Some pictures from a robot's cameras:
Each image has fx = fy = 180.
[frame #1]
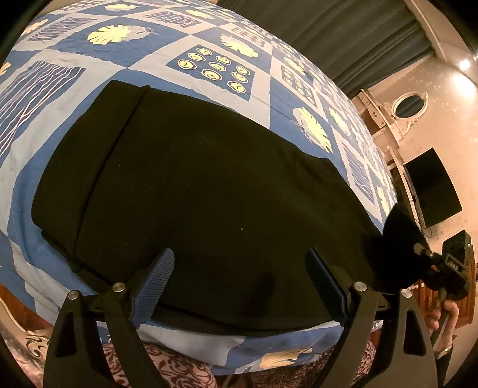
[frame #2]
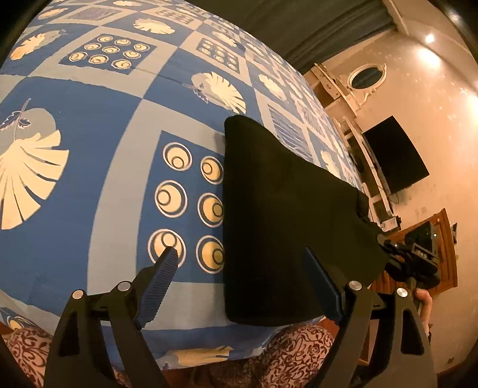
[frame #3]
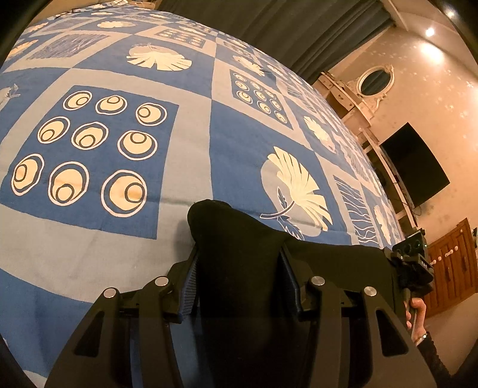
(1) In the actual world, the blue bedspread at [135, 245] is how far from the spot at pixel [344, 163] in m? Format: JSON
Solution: {"result_m": 0.513}
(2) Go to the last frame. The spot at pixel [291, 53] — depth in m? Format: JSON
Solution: {"result_m": 2.013}
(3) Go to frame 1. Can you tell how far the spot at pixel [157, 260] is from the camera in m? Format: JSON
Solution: {"result_m": 0.086}
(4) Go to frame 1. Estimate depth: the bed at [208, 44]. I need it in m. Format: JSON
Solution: {"result_m": 0.302}
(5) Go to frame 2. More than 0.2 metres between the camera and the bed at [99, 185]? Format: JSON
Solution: {"result": false}
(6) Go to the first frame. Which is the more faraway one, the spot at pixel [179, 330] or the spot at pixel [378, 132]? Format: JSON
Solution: {"result": "spot at pixel [378, 132]"}
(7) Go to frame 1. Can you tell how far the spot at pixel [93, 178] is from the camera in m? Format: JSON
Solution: {"result_m": 0.088}
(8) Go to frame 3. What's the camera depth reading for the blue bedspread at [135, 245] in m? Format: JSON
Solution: {"result_m": 0.095}
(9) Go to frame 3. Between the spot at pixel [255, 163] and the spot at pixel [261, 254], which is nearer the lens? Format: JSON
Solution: {"result": "spot at pixel [261, 254]"}
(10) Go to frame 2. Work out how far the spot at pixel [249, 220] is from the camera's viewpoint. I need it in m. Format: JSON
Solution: {"result_m": 0.174}
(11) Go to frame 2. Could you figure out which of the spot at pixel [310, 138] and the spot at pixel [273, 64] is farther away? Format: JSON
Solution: {"result": "spot at pixel [273, 64]"}
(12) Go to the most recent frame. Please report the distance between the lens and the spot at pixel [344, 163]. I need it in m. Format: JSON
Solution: {"result_m": 0.444}
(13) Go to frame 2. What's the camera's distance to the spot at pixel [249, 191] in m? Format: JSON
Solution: {"result_m": 0.187}
